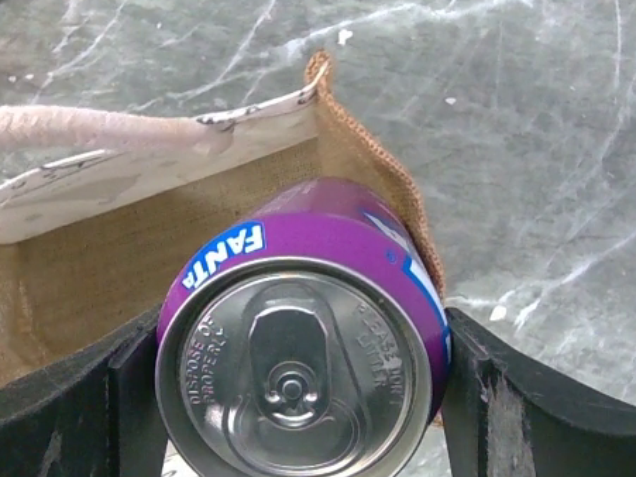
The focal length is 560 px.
Query: what depth is the purple Fanta can seen at <294, 366> at
(in cm)
Result: 10.9
Query: Out of the point at <557, 205> and the point at <416, 384>, which one is the farther away?
Result: point at <557, 205>
Query: How far from the camera would you say the point at <215, 71> is? (in cm)
Result: 34.6
